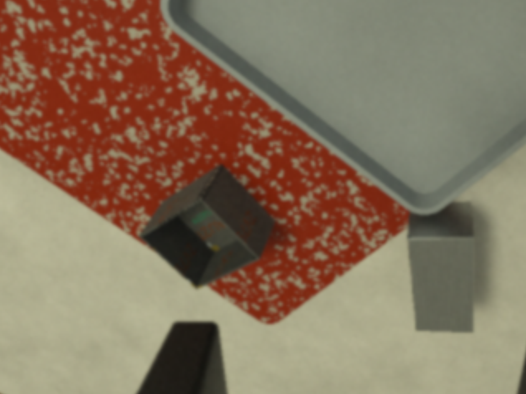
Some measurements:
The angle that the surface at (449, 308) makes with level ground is 0 degrees.
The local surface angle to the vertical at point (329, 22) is 90 degrees.
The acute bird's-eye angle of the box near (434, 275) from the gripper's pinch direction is 81 degrees.
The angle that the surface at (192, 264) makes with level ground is 90 degrees.
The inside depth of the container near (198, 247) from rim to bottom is 4.0 centimetres.
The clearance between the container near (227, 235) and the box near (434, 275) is 10.0 centimetres.
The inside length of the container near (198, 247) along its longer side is 6.3 centimetres.
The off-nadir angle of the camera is 40 degrees.
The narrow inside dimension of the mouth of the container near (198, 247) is 5.6 centimetres.
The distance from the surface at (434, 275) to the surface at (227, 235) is 16.2 centimetres.
